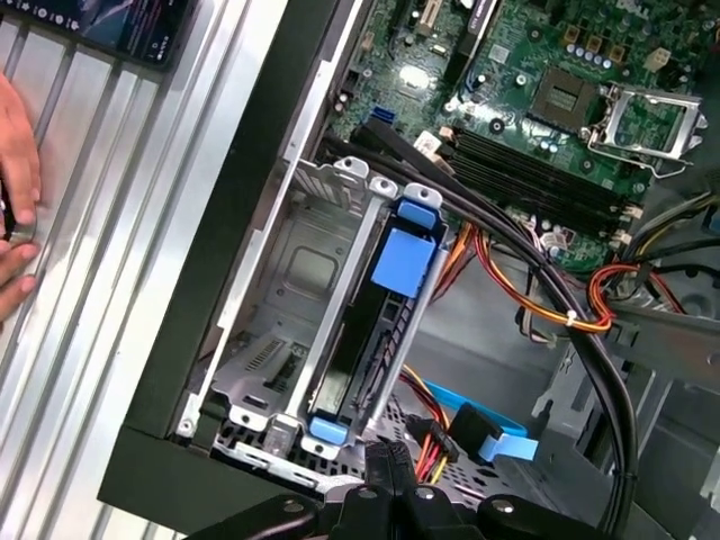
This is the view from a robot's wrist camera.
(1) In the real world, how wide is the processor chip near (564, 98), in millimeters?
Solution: around 40 millimeters
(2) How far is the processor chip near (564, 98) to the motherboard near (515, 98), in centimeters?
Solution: around 3.7 centimeters
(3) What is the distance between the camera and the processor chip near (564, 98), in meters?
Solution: around 0.333 meters
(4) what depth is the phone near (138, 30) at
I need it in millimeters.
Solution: around 336 millimeters
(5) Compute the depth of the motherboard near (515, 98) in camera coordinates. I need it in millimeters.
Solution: around 333 millimeters
